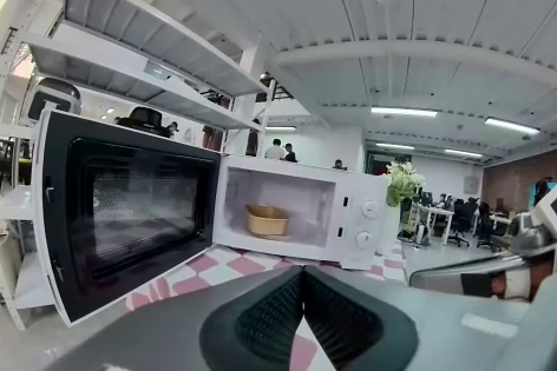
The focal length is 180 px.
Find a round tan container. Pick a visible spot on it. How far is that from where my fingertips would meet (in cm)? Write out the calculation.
Where the fingertips would meet: at (318, 263), depth ≈ 11.0 cm
Round tan container: at (267, 223), depth ≈ 45.2 cm
Forward = object depth − fingertip depth = 45.2 − 11.0 = 34.2 cm
Right of the fingertips ≈ -10.8 cm
Down from the fingertips ≈ 5.5 cm
Total distance = √(forward² + right² + down²) = √(34.2² + (-10.8)² + 5.5²) = 36.3 cm
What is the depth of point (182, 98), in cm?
103.2
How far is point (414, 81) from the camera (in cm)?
250.8
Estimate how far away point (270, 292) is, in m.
0.072
